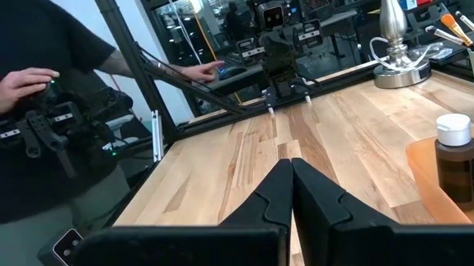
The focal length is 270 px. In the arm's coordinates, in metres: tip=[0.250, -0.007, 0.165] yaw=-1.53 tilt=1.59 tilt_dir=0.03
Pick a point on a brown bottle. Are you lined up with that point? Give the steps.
Brown bottle: pixel (455, 143)
Spot straight below the gripper: below the image
Offset right in the image ≈ 0.138 m
Offset up in the image ≈ 0.128 m
Image right, in the arm's axes = (cos(yaw), sin(yaw)) = (cos(-1.53), sin(-1.53)) = (0.041, -0.999)
Image up, in the arm's axes = (-sin(yaw), cos(yaw)) = (0.999, 0.041)
Move = offset right × image right + offset up × image up = 0.138 × (0.041, -0.999) + 0.128 × (0.999, 0.041) = (0.134, -0.133) m
New position = tip + move = (0.250, -0.007) + (0.134, -0.133) = (0.384, -0.140) m
Length of the move = √(0.134² + (-0.133)²) = 0.189 m
Lined up (within 0.02 m)? 0.189 ≥ 0.02, so no
